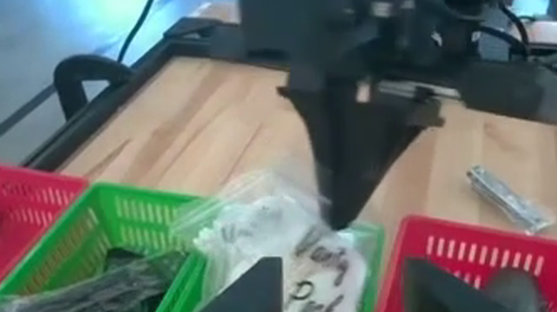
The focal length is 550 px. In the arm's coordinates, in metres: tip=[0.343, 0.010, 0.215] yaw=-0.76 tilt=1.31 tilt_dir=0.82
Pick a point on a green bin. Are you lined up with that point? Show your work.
Green bin: at (104, 234)
Spot straight below the gripper: below the image
Offset right in the image ≈ -0.179 m
Offset up in the image ≈ 0.251 m
Image right, in the arm's axes = (cos(yaw), sin(yaw)) = (cos(-0.76), sin(-0.76)) = (0.725, -0.689)
Image up, in the arm's axes = (-sin(yaw), cos(yaw)) = (0.689, 0.725)
Move = offset right × image right + offset up × image up = -0.179 × (0.725, -0.689) + 0.251 × (0.689, 0.725) = (0.043, 0.305) m
New position = tip + move = (0.343, 0.010) + (0.043, 0.305) = (0.386, 0.315) m
Distance to move = √(0.043² + 0.305²) = 0.308 m
Lined up (within 0.02 m)? 0.308 ≥ 0.02, so no
